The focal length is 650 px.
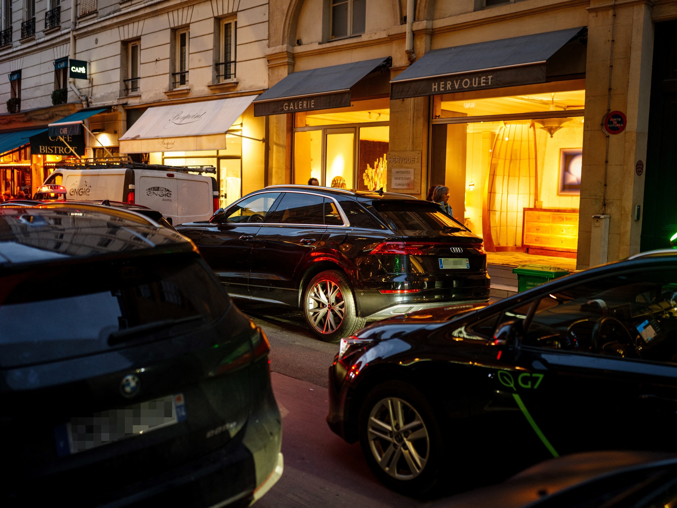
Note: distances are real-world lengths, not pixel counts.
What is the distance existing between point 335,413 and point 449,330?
961 mm

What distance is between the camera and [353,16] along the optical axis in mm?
15640

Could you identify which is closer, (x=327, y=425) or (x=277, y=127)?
(x=327, y=425)

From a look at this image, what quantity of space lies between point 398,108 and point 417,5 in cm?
216

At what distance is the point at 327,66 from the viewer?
15.8m

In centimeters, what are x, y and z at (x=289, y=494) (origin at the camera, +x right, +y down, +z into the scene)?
(-27, 134, 361)

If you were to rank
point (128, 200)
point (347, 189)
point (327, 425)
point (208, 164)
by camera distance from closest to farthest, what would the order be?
1. point (327, 425)
2. point (347, 189)
3. point (128, 200)
4. point (208, 164)

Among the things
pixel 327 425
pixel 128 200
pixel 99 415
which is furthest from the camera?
pixel 128 200

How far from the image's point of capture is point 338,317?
7266mm

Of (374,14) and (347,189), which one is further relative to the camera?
(374,14)

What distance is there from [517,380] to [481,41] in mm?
11099

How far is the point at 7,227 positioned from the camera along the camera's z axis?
9.88 ft

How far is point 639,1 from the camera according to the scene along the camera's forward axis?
1028 cm

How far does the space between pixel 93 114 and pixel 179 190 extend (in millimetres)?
11027

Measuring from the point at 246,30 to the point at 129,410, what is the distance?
16929mm

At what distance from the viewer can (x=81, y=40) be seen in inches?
947

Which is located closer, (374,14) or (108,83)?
(374,14)

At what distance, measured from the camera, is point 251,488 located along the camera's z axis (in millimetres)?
2745

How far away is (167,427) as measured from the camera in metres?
2.51

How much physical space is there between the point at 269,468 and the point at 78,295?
1.11 m

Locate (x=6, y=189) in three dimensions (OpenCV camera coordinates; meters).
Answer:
(-15.66, -3.05, 30.58)

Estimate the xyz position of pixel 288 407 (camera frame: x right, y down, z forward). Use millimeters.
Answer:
(-397, 1214, 5114)

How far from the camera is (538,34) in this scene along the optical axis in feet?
38.8
